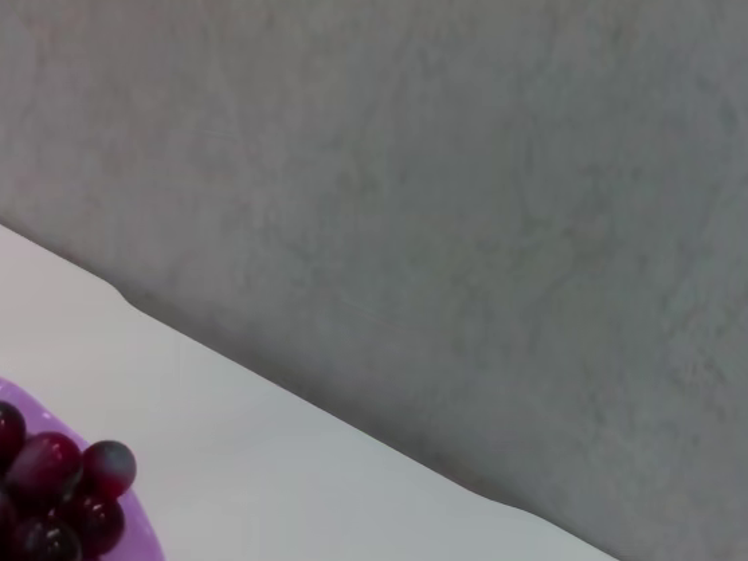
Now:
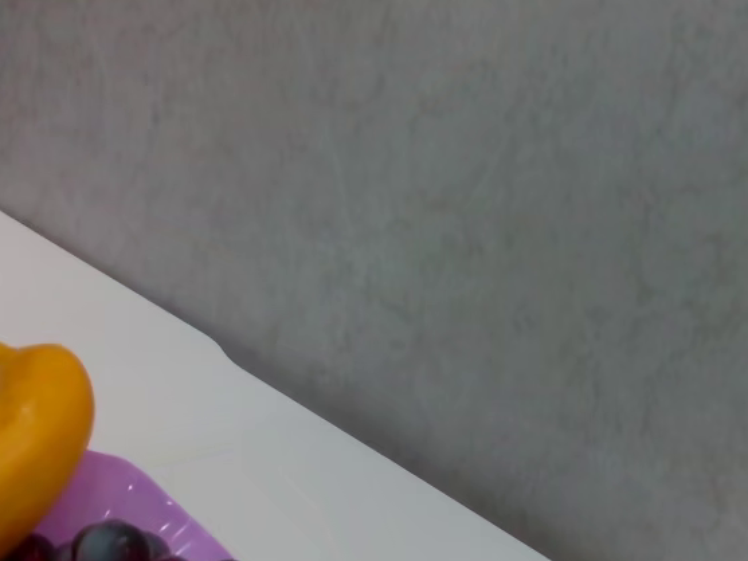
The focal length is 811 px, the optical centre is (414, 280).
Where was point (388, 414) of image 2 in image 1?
[289, 351]
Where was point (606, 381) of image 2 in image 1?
[495, 310]
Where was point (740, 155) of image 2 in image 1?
[615, 88]
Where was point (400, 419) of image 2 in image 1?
[301, 356]
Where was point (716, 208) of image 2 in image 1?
[593, 140]
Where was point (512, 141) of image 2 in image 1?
[402, 78]
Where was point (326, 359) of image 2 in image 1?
[226, 300]
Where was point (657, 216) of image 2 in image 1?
[539, 149]
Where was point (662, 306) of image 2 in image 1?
[545, 236]
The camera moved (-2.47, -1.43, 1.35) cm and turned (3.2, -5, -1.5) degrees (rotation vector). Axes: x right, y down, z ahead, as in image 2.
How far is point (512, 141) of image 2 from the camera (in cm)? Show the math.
Match in image 1: (402, 78)
Lens distortion: small
Corrected for the turn = (402, 78) rotated by (-3.2, 5, 1.5) degrees = (477, 126)
Disparity in x = 477 − 512 = -35 px
Pixels from centre = 477 − 414 = 63 px
Depth = (focal length × move right − pixels from centre × move ahead) ÷ disparity = (811 × (-2.47) − 63 × 1.35) ÷ (-35) = (-2003.17 − 85.05) ÷ (-35) = -2088.22 ÷ (-35) = 59.7 cm
